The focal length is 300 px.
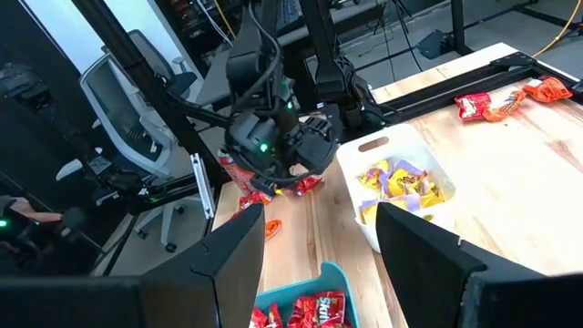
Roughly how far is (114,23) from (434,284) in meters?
0.633

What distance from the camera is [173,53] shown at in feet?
10.623

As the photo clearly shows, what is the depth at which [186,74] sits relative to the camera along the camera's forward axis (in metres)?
3.157

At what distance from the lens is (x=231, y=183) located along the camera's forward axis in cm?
73.5

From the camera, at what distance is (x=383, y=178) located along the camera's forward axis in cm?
50.5

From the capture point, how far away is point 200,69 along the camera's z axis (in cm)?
341.3

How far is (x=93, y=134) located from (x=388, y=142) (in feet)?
6.845

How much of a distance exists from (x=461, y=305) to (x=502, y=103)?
647mm

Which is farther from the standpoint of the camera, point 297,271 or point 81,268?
point 81,268

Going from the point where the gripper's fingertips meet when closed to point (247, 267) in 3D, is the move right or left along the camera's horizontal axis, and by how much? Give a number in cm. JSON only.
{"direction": "left", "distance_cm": 2.4}

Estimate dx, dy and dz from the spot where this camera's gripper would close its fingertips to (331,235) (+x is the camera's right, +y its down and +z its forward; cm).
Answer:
(4.7, 10.3, 39.2)

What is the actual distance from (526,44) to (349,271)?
8.469 ft

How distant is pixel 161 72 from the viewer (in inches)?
120.68

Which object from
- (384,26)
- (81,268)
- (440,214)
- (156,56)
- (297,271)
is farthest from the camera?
(384,26)

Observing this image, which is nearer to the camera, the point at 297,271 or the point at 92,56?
the point at 297,271

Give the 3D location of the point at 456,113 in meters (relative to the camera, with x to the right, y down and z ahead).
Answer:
(0.331, -0.105, 0.609)

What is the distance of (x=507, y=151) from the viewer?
1.601 ft

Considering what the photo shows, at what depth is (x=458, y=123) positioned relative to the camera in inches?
22.98

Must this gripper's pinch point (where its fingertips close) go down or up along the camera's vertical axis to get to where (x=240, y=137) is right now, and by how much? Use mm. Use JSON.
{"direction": "up", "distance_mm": 54}

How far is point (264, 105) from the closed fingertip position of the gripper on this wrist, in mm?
312

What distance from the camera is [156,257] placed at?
75.55 inches

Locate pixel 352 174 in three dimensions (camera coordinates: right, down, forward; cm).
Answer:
(10.2, 1.9, 54.8)

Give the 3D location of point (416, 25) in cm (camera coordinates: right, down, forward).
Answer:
(127.5, -148.3, 313.0)

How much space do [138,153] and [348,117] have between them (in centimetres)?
141.6

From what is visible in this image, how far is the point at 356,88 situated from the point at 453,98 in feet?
0.709

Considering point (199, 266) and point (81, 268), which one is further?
point (81, 268)

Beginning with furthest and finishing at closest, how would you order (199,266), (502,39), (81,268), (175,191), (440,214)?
(502,39), (81,268), (175,191), (440,214), (199,266)
